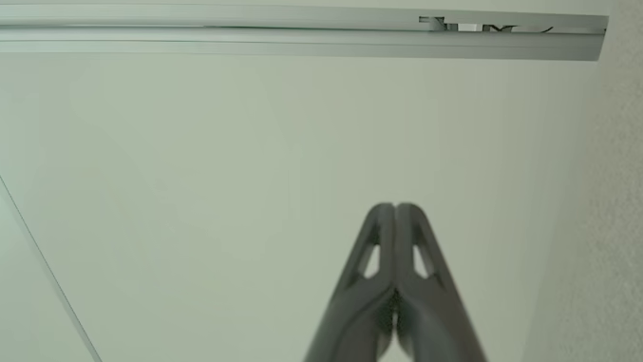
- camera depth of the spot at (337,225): 86.5 centimeters
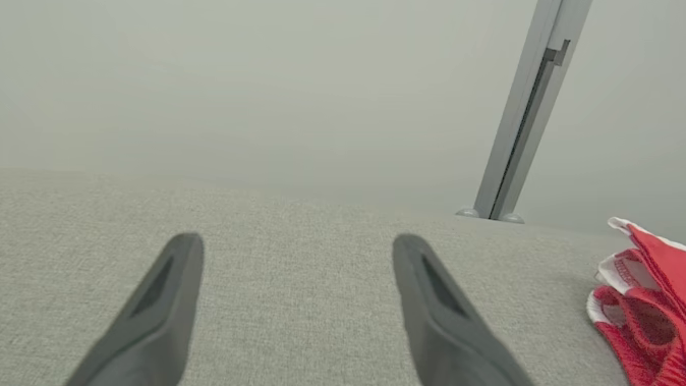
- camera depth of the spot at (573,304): 34.7 centimeters
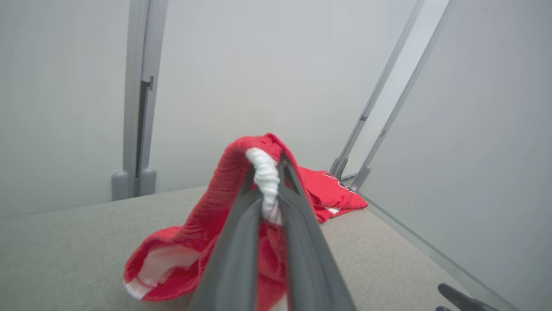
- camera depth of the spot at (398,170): 86.7 centimeters
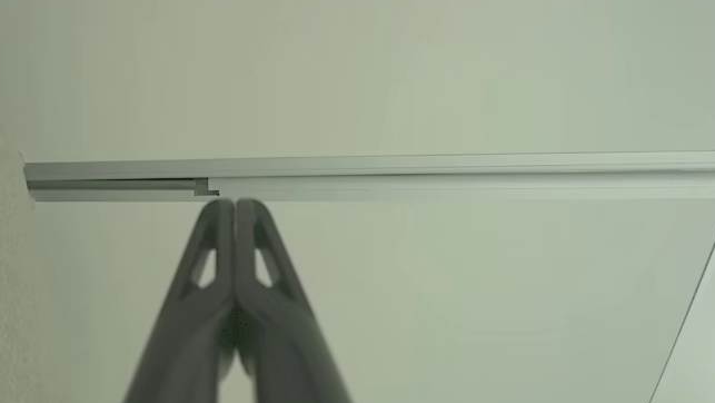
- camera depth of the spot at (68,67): 60.8 centimeters
